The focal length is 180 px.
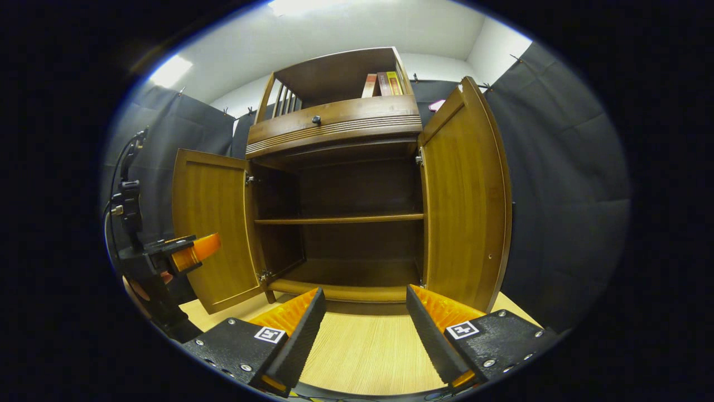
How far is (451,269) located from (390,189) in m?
0.594

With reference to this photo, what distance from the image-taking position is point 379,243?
0.843 meters

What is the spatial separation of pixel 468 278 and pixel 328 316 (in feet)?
1.665

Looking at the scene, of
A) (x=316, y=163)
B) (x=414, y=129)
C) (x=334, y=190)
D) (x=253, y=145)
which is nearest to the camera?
(x=414, y=129)

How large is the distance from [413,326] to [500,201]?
0.496 meters

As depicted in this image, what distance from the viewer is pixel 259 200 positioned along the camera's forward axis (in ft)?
1.952

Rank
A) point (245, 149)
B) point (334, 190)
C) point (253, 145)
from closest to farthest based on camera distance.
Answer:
point (253, 145)
point (334, 190)
point (245, 149)

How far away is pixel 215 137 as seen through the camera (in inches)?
37.19

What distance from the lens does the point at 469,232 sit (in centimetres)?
20.6

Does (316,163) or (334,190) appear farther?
(334,190)

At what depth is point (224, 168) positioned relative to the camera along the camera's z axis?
1.432 feet

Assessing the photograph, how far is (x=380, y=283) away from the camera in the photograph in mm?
580

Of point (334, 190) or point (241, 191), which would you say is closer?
point (241, 191)

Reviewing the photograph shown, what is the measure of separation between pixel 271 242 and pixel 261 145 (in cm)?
42.4

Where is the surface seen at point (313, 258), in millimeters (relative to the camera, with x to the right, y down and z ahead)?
(-250, 327, 914)

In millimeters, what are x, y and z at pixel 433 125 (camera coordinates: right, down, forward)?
(143, -175, 290)

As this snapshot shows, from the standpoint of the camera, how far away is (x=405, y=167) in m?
0.801

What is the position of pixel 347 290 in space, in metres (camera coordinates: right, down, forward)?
(-0.040, 0.327, 0.545)

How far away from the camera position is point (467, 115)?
6.62 inches

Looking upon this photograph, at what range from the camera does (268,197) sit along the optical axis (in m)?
0.649

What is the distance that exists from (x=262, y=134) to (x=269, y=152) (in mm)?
99

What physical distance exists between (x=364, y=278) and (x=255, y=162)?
0.650 m

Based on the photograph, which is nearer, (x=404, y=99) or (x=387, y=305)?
(x=404, y=99)
